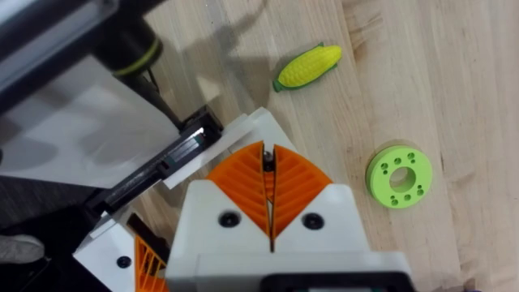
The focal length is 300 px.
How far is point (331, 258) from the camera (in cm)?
10.6
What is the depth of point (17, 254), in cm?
120.9
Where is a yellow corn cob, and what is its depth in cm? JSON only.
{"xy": [310, 65], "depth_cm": 34.8}
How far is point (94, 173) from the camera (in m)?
0.165
